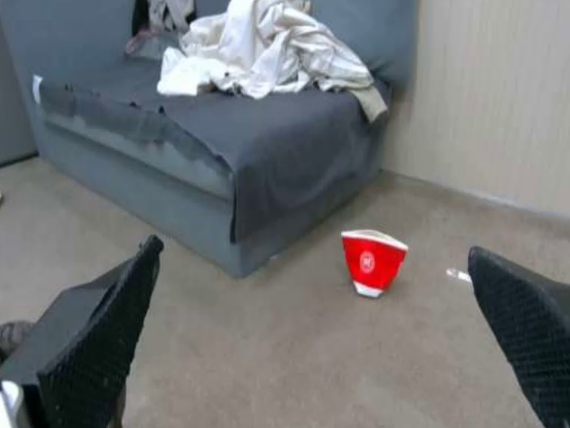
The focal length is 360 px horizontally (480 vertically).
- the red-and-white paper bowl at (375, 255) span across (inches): 4.9
